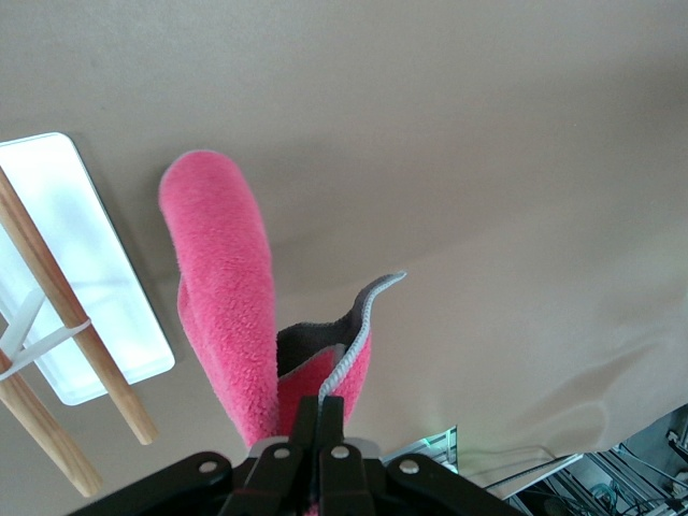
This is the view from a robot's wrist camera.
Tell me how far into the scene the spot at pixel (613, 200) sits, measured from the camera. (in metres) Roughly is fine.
roughly 0.60 metres
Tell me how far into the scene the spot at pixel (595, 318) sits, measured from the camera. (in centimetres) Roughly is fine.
roughly 69 centimetres
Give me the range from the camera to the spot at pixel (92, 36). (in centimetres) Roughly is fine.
roughly 31 centimetres
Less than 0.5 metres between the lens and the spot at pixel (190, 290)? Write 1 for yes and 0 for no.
1
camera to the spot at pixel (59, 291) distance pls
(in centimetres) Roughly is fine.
roughly 27 centimetres
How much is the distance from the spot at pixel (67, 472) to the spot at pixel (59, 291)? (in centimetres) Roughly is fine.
roughly 13 centimetres
